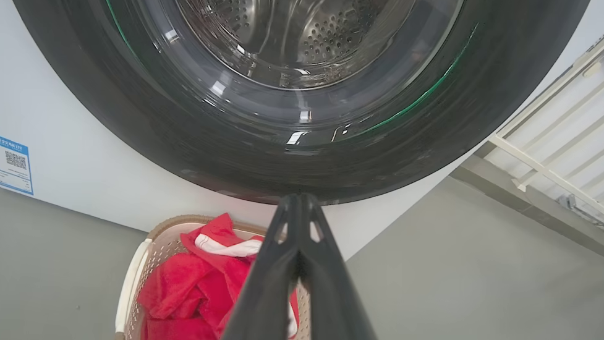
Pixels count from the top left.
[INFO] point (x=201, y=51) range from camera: 0.317 m
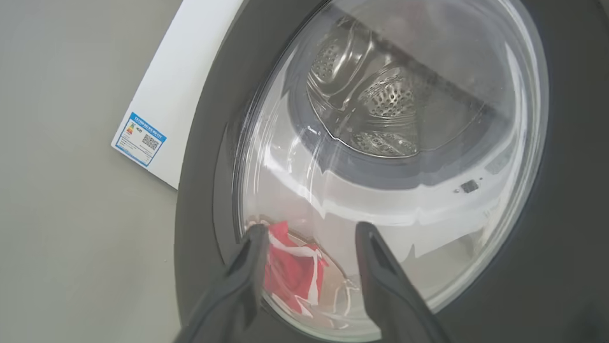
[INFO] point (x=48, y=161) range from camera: 0.538 m
